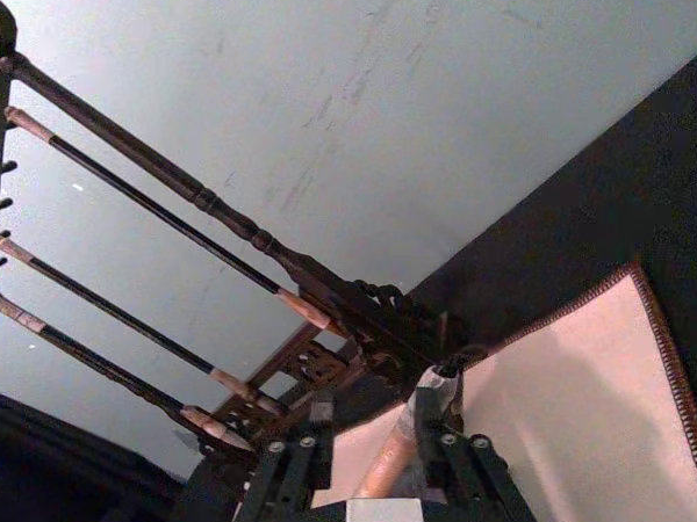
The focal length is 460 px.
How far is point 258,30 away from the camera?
1.179 feet

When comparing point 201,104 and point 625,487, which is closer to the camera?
point 625,487

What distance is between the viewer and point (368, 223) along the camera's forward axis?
1.487 feet

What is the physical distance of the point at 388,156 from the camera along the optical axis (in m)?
0.402

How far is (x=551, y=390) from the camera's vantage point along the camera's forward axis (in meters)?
0.232

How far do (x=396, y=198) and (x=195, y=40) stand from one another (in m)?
0.218

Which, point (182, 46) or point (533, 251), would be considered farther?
point (182, 46)

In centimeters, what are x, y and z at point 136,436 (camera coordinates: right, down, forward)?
(-43.4, 36.1, 93.3)

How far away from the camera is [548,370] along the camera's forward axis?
24.1cm

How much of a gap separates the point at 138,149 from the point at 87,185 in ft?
1.017

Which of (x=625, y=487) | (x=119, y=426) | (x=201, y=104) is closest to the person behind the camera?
(x=625, y=487)

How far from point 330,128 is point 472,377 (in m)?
0.237

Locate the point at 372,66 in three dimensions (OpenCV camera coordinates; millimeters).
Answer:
(19, -152, 356)

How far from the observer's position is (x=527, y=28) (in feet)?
1.028

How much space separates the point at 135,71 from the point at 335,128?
0.187 m

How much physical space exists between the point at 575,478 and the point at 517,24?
11.24 inches

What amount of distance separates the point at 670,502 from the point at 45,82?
0.340m

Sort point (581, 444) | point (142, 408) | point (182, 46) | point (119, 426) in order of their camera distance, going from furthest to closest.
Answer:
1. point (119, 426)
2. point (142, 408)
3. point (182, 46)
4. point (581, 444)

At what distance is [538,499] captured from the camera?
0.202m

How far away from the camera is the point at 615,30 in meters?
0.302

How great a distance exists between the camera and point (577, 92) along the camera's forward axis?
33.1cm

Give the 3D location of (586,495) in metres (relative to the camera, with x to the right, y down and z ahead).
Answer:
(0.097, 0.096, 0.184)
